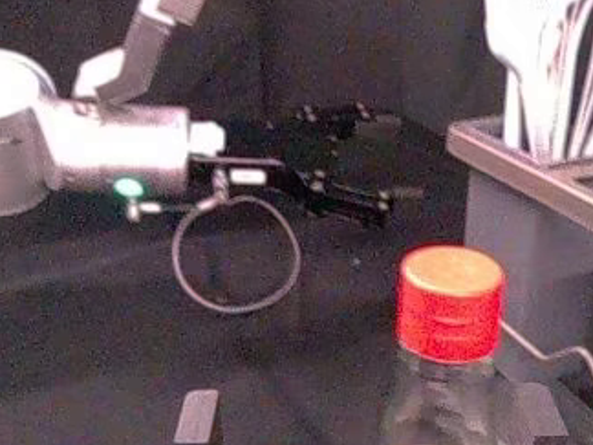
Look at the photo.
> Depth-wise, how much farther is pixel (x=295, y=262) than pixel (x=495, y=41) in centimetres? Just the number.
22.1
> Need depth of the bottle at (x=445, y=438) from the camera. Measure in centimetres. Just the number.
20.7
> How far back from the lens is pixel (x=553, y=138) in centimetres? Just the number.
33.0
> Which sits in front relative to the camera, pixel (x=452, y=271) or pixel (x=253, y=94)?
pixel (x=452, y=271)
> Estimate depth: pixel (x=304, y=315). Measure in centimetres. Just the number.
49.0
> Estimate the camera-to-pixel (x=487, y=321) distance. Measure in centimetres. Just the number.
20.3
